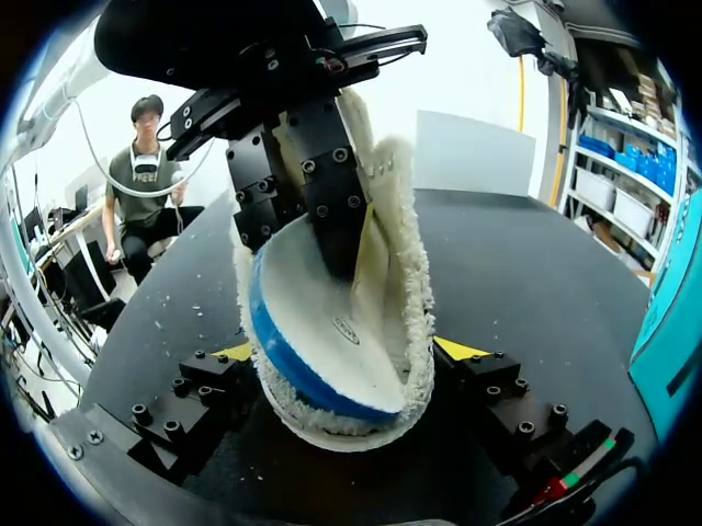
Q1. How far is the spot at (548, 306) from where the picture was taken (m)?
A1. 0.135 m.

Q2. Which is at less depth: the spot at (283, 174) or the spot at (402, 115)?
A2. The spot at (283, 174).

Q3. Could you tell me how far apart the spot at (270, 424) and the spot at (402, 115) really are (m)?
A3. 1.679 m.

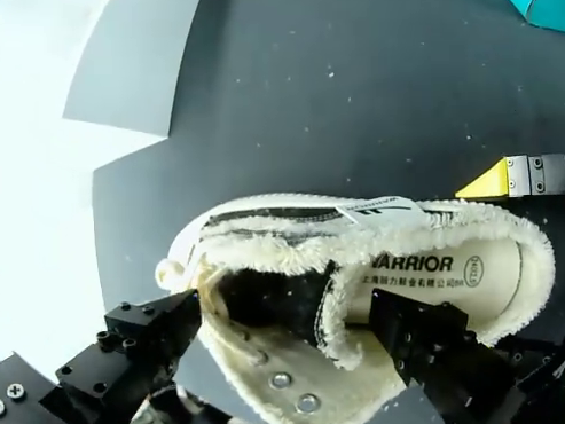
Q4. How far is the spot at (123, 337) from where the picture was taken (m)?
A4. 0.058 m.

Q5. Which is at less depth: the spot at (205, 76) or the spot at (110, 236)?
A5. The spot at (205, 76).

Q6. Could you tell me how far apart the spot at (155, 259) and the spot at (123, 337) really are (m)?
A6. 0.255 m.

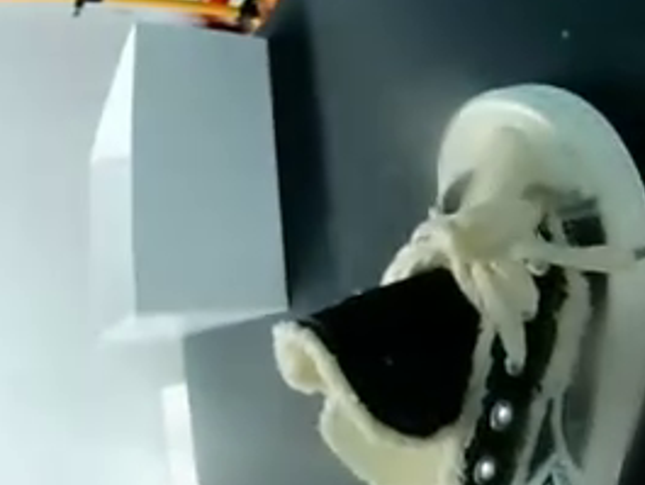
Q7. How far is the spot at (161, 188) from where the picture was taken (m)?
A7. 0.430 m.

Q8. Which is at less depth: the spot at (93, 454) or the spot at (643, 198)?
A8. The spot at (643, 198).

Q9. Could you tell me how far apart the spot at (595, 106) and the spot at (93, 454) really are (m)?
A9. 1.561 m.

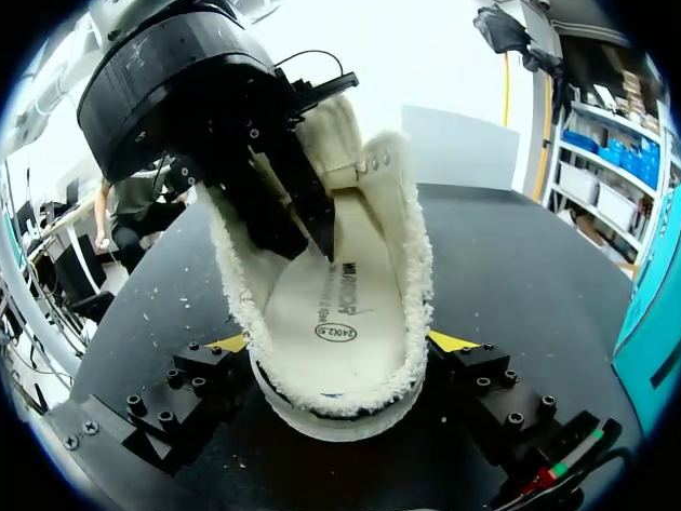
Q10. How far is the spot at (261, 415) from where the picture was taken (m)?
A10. 0.081 m.

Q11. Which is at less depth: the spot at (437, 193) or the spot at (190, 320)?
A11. The spot at (190, 320).

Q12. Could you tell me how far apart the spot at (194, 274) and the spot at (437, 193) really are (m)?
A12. 0.347 m.

